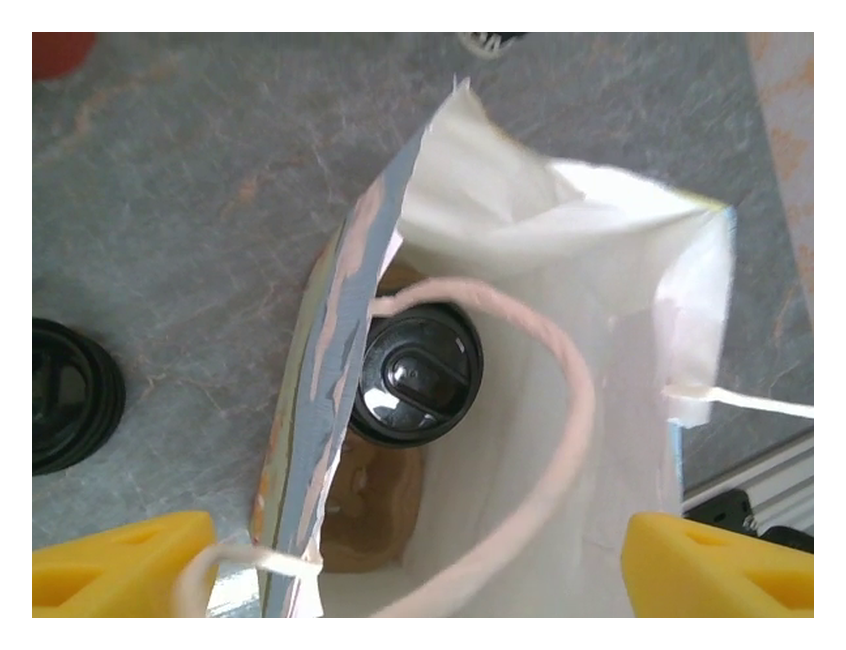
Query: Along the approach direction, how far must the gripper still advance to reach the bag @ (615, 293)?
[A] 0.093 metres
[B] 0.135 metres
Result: B
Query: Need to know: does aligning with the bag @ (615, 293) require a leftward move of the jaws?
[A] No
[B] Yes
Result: A
